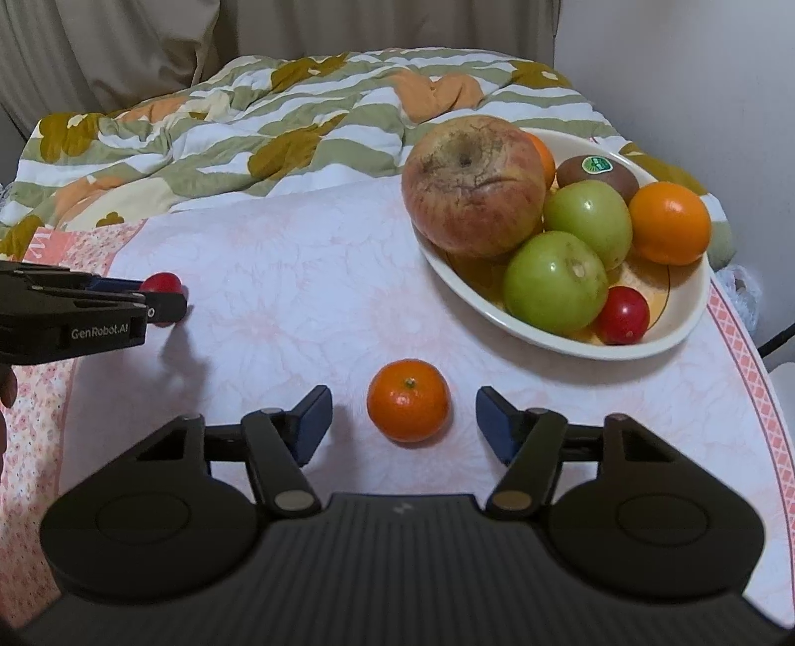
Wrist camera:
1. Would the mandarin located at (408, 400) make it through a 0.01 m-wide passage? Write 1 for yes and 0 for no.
0
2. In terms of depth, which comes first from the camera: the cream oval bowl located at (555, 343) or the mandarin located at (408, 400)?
the mandarin
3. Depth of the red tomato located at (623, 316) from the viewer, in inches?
6.5 in
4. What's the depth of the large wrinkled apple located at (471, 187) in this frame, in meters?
0.148 m
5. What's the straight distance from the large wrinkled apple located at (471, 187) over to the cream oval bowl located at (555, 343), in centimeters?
7.7 cm
